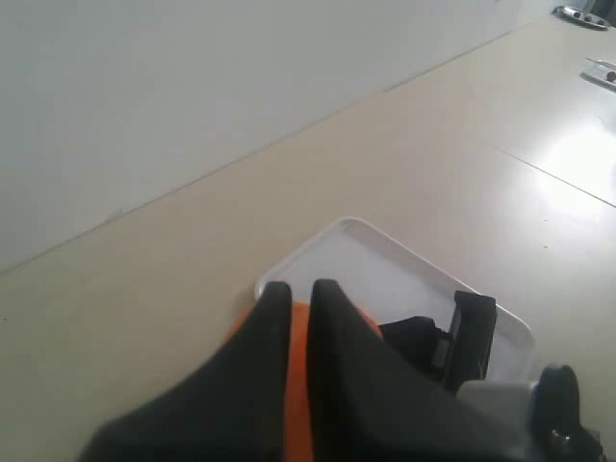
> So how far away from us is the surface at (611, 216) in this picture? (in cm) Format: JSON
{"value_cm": 66.7}
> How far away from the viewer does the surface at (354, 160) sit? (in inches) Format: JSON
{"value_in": 27.1}
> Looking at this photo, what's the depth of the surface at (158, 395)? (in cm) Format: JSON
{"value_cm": 38.7}
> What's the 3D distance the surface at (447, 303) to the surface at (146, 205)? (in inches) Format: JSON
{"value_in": 13.9}
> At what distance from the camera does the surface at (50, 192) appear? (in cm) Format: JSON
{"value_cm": 44.2}
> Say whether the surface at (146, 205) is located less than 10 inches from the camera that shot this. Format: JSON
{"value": false}
